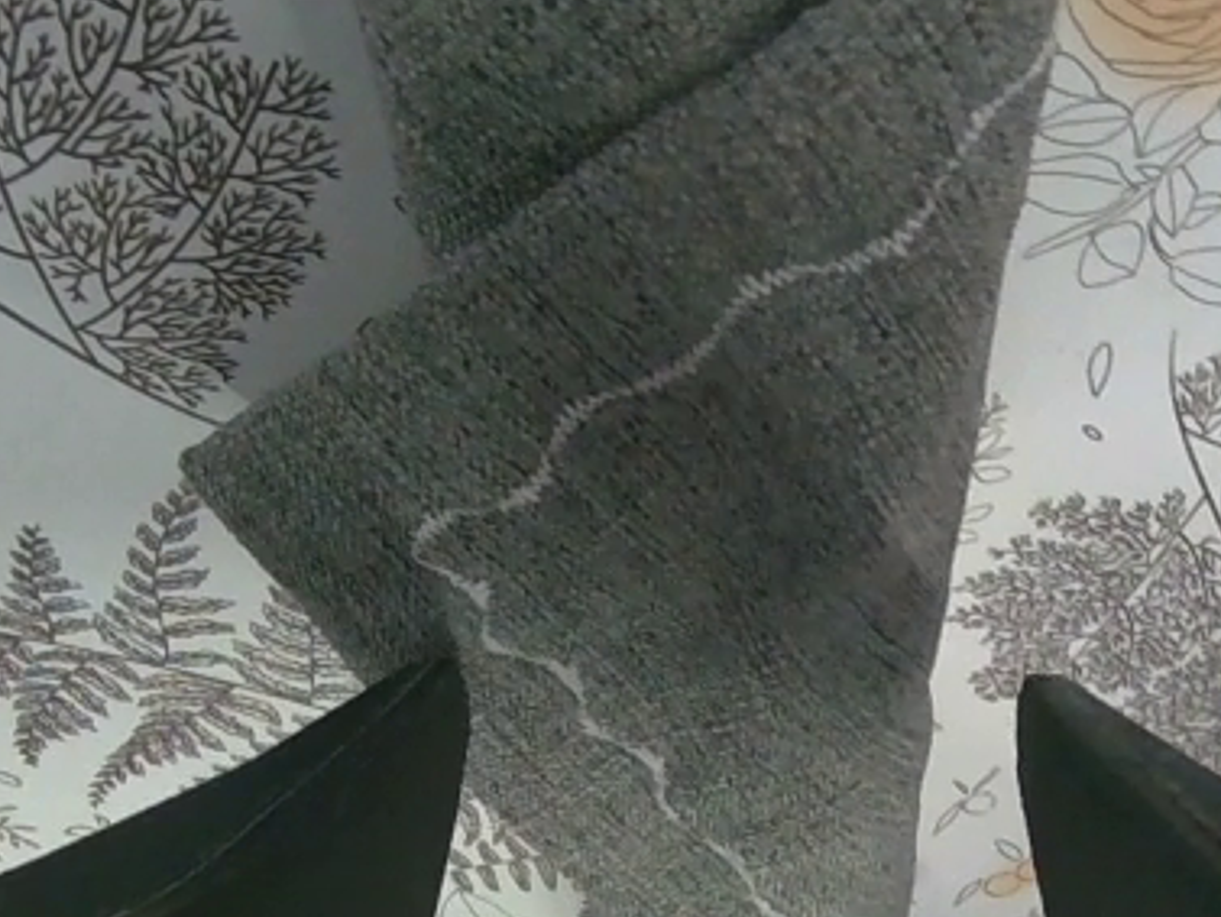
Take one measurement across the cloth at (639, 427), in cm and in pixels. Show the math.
Actual span ≈ 7.1 cm
Opposite edges: (294, 382), (965, 471)
Apparent span = √((965 - 294)² + (471 - 382)²) = 677 px
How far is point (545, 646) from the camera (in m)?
0.147
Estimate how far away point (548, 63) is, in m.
0.102
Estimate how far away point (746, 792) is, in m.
0.165
